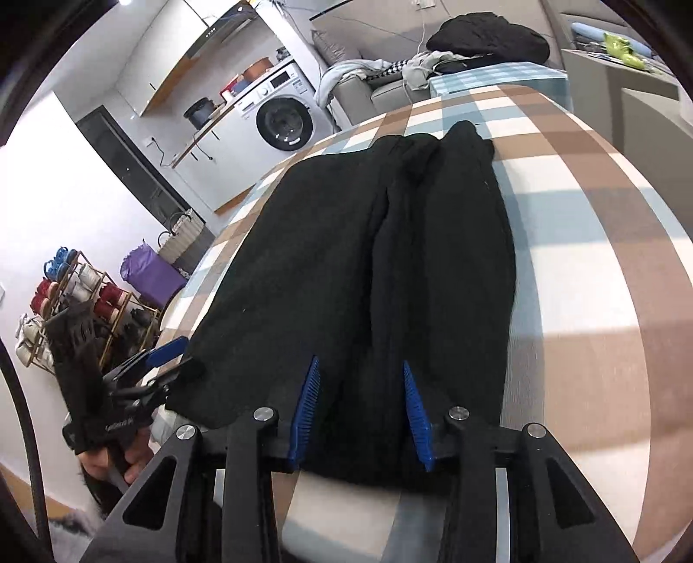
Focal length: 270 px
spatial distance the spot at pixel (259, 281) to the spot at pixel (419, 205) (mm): 153
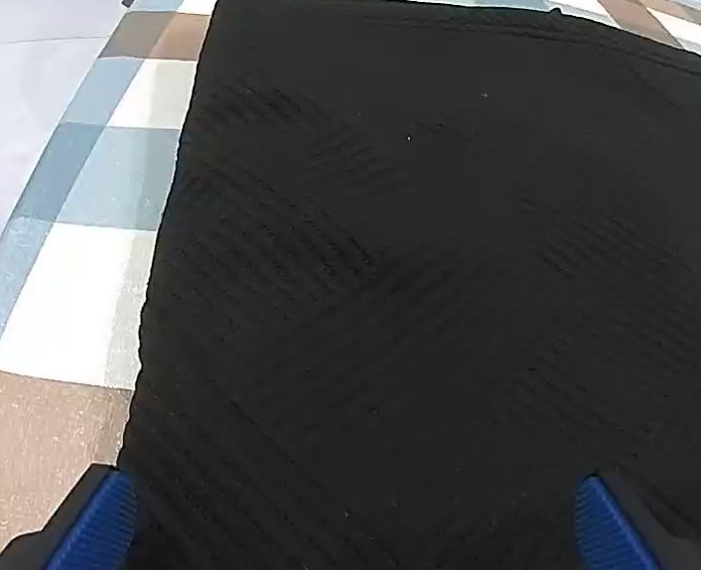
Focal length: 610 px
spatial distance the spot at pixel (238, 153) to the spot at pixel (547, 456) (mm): 149
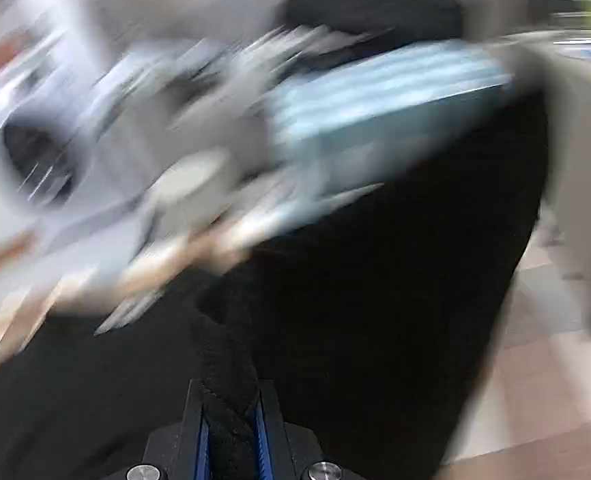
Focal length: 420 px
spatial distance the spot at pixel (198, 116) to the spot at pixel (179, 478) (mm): 1781
